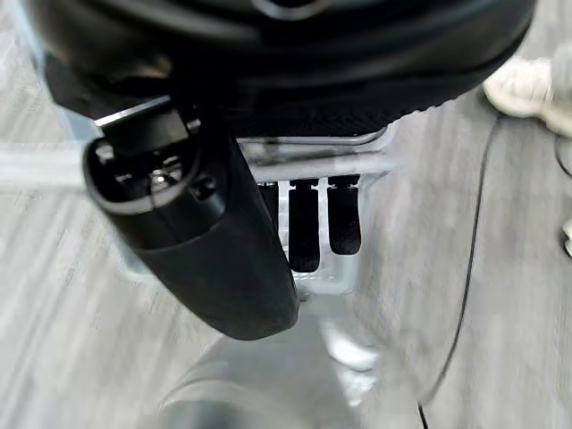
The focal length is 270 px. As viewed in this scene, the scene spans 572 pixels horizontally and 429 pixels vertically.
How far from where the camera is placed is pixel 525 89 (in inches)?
26.62

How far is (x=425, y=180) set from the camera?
66.9 cm

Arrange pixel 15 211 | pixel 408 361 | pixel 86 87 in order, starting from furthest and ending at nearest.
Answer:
pixel 15 211
pixel 408 361
pixel 86 87

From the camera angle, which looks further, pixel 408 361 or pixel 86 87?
pixel 408 361

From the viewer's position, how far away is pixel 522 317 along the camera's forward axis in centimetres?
58.2

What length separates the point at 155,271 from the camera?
61 millimetres

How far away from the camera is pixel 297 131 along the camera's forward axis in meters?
0.075

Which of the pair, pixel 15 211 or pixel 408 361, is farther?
pixel 15 211

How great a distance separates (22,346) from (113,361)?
256mm

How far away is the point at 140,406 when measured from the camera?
1.983 feet

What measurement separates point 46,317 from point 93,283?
144 millimetres

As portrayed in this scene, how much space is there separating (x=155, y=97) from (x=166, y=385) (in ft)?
2.376

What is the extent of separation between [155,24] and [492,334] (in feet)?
2.486

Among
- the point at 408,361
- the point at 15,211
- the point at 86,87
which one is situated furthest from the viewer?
the point at 15,211

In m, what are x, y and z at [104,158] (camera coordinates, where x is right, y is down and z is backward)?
(-0.035, -0.012, -0.052)

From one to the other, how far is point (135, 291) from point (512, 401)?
87.4cm

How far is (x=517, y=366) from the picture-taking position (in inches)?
22.03

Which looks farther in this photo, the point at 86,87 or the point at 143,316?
the point at 143,316

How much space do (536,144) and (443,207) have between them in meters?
0.290

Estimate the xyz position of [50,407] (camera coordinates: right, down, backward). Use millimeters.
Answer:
(-551, 435, -624)

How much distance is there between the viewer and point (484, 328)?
0.581 meters

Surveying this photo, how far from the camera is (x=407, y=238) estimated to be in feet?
2.094

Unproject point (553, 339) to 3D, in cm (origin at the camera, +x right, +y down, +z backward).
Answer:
(57.3, 24.8, -56.6)
